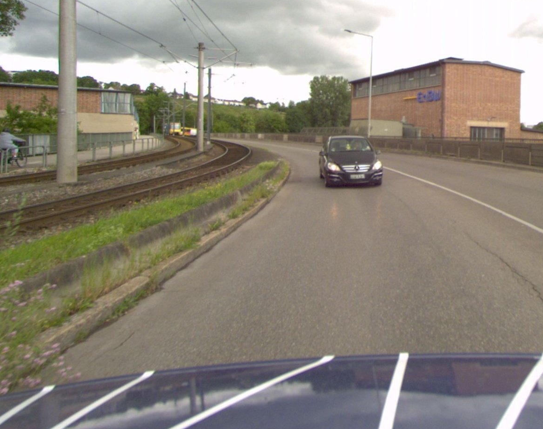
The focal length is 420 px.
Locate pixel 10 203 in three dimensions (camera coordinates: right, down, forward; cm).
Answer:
(-543, -41, 1180)

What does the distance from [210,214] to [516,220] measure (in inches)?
221

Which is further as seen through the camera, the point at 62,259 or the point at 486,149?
the point at 486,149

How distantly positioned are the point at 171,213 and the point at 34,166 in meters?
16.5

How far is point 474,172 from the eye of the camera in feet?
52.0

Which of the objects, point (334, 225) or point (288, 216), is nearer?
point (334, 225)

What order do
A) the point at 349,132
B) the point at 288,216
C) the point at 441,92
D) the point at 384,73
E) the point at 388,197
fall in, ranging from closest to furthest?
the point at 288,216
the point at 388,197
the point at 441,92
the point at 349,132
the point at 384,73

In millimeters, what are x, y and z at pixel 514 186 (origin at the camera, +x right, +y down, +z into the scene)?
(7349, -685, 11613)

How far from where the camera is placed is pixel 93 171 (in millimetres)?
20997

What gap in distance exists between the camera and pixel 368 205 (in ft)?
33.8

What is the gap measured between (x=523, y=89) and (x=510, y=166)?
105 feet

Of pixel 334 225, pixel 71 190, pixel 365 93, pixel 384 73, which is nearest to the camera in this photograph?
pixel 334 225

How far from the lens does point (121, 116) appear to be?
166ft

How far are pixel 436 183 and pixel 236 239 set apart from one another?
26.9 feet

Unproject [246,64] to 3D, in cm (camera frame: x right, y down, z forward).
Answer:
(-146, -968, 2822)

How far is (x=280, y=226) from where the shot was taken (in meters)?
8.61

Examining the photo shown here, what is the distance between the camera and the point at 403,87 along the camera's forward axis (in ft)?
150

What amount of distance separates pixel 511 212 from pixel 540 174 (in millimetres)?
7047

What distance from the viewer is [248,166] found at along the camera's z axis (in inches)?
809

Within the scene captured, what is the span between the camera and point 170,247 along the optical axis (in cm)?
607

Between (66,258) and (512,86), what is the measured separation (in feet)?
151

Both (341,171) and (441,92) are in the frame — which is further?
(441,92)

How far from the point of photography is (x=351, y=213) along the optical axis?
931 centimetres
